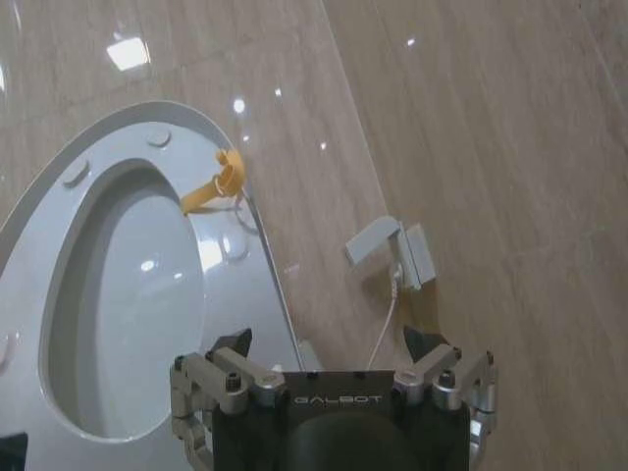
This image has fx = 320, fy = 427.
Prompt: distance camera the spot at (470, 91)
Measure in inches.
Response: roughly 15.9 inches

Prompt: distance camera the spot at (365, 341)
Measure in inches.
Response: roughly 29.3 inches

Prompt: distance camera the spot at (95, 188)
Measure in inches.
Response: roughly 19.3 inches

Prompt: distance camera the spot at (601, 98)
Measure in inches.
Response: roughly 10.1 inches

